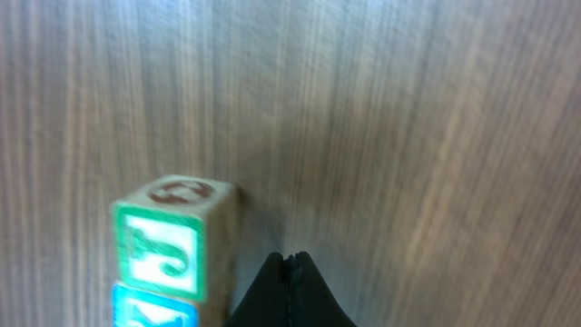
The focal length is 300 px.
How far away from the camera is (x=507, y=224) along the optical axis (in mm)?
101

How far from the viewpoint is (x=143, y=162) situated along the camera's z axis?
4.62 inches

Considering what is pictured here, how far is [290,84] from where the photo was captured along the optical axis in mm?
100

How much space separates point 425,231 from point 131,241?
0.10m

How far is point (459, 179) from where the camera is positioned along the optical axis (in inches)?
3.93

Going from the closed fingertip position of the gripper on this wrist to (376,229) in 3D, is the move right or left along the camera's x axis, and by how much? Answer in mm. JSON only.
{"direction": "right", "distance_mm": 32}

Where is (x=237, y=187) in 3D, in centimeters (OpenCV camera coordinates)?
(-2.1, 0.9, 11.3)

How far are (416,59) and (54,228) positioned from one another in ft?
0.54

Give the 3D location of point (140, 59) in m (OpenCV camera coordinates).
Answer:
(-0.055, -0.038, 0.107)

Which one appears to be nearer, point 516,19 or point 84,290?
point 516,19

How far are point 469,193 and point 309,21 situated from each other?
79 millimetres

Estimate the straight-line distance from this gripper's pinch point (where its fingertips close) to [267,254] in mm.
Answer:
25

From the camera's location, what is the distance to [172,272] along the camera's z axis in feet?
0.30

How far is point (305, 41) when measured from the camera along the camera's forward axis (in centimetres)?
9.6

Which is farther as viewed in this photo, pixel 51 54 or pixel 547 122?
pixel 51 54

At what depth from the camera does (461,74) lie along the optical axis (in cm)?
9.1

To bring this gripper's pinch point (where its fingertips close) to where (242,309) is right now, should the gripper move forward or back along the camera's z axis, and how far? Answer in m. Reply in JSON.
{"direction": "back", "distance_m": 0.035}

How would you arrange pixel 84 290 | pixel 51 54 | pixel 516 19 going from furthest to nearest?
pixel 84 290
pixel 51 54
pixel 516 19

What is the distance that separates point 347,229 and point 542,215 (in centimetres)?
6.5

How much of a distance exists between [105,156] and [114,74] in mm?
34

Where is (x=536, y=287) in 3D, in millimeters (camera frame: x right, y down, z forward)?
(88, 44, 104)

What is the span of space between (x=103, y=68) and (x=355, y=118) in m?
0.10

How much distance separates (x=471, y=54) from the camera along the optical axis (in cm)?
8.9

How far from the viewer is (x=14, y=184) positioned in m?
0.13

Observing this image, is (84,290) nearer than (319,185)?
No

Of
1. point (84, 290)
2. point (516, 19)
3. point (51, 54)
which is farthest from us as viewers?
point (84, 290)

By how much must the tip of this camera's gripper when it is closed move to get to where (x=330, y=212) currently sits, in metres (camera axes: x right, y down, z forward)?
(0.016, -0.016, 0.014)
